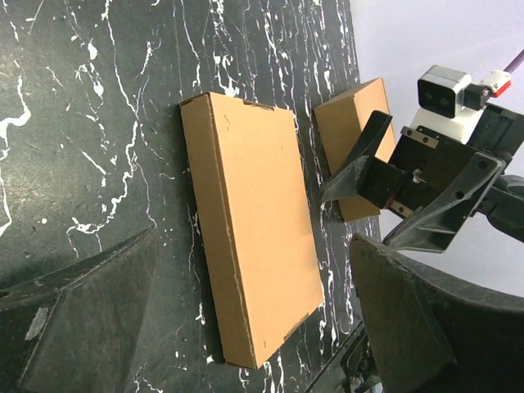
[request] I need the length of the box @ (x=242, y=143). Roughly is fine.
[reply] 198 mm
